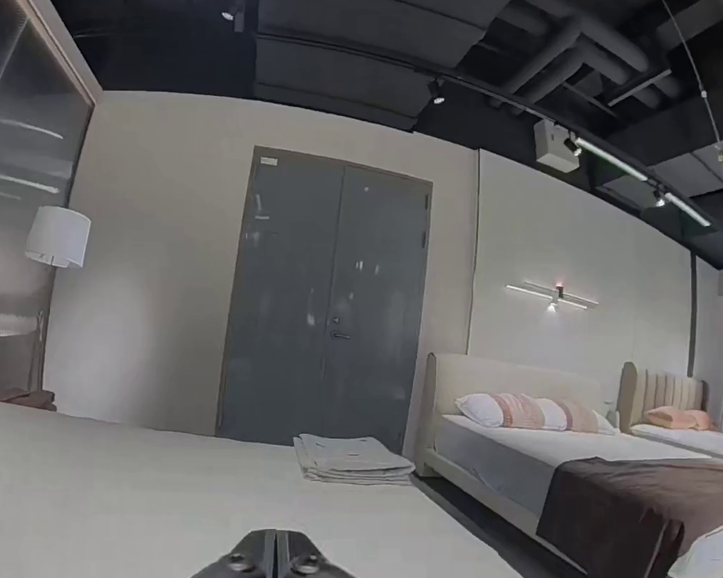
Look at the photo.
distance from the spot at pixel (x=576, y=87) to the spot at pixel (x=363, y=344) (metres) = 3.51
camera-to-spot at pixel (x=49, y=186) distance (metres) = 2.20
foreground pick, the spot at pixel (x=363, y=344) vs the spot at pixel (x=38, y=134) = spot at pixel (x=38, y=134)
depth to the spot at pixel (x=576, y=87) (metres) = 3.65
distance from the spot at pixel (x=49, y=186) to the spot at pixel (x=38, y=134) (metres) = 0.40
